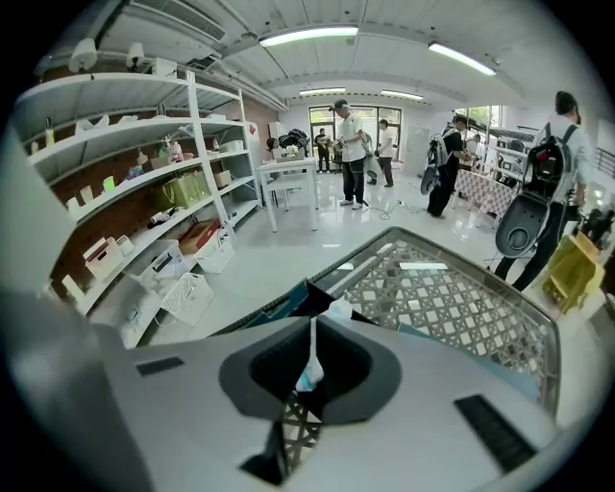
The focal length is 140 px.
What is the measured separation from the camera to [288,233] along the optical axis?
178.4cm

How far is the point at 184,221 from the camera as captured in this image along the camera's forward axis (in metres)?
1.52

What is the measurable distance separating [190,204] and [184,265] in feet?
1.88

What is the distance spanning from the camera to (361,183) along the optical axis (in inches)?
79.24

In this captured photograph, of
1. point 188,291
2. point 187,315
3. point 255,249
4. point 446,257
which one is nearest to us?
point 446,257

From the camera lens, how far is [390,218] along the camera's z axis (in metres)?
1.90

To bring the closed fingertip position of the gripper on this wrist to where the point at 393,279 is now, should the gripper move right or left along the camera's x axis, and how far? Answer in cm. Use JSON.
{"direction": "right", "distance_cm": 19.6}

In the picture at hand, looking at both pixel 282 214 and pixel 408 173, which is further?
pixel 408 173

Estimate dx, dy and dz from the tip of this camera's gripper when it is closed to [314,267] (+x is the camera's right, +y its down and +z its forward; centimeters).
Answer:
(3.6, 14.6, 116.9)

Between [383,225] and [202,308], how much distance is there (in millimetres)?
2116

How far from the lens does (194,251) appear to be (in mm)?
1201

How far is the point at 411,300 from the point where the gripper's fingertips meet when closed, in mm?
265

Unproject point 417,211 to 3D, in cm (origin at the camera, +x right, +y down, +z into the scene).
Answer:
(172.7, -54.3, 203.0)

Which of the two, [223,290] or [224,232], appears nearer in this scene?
[223,290]

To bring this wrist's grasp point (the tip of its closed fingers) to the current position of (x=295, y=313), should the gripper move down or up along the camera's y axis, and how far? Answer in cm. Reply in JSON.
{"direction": "down", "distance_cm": 7.4}

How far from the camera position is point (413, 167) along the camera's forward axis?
4.24 meters

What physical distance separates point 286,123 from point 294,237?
5267 millimetres

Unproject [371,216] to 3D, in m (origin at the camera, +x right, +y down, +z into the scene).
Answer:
(0.864, -0.411, 1.984)

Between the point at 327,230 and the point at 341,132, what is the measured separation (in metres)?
1.40

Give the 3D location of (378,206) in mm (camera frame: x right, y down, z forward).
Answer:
(1122, -658, 2275)

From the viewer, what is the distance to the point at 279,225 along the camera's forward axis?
1973 millimetres

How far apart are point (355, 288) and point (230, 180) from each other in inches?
78.97

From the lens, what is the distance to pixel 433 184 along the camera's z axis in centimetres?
163.5

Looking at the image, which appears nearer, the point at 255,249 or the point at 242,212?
the point at 255,249

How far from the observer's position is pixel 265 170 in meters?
1.37

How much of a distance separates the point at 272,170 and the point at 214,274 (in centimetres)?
119.4

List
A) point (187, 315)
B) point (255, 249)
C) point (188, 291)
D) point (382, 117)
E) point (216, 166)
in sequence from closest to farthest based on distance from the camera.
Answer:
point (187, 315)
point (188, 291)
point (255, 249)
point (216, 166)
point (382, 117)
